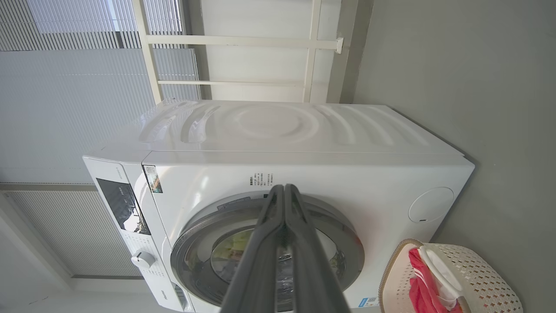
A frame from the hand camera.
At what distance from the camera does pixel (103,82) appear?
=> 1027 mm
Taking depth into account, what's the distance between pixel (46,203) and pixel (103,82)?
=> 1072 mm
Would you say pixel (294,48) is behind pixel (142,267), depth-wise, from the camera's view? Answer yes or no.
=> yes
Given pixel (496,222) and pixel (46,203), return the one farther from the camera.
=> pixel (46,203)
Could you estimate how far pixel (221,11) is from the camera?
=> 902 mm
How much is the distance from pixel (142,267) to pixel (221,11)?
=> 987 mm
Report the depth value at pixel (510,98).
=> 355 mm
